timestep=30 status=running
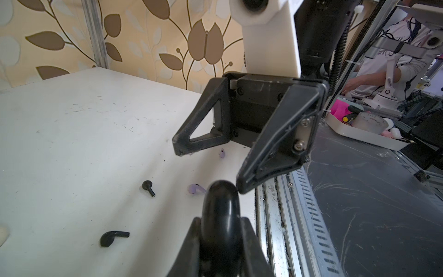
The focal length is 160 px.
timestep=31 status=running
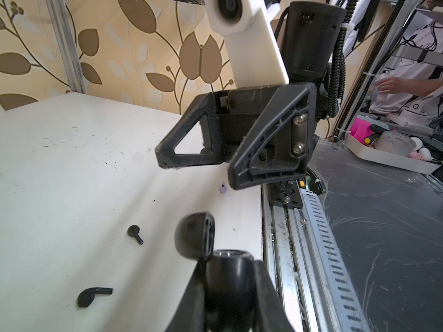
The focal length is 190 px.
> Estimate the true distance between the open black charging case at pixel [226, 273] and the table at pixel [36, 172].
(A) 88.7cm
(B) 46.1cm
(B)
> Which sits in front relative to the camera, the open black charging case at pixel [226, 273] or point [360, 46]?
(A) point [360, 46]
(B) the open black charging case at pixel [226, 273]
(B)
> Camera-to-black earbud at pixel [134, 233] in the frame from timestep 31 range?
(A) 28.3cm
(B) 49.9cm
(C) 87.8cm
(A)
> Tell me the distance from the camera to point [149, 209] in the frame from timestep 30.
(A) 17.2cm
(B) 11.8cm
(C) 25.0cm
(C)
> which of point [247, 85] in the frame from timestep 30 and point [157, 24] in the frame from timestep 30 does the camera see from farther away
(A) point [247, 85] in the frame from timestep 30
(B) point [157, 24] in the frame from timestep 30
(B)
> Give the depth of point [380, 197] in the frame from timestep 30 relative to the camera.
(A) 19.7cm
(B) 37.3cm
(B)
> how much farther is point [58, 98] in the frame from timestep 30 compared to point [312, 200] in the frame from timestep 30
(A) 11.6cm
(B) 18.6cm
(A)
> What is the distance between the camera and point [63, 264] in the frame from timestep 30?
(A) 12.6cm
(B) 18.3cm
(B)
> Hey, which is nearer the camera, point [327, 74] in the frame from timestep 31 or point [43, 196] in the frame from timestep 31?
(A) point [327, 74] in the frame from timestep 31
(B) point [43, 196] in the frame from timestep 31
(A)
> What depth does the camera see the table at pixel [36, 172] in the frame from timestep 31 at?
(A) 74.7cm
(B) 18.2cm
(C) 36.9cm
(C)
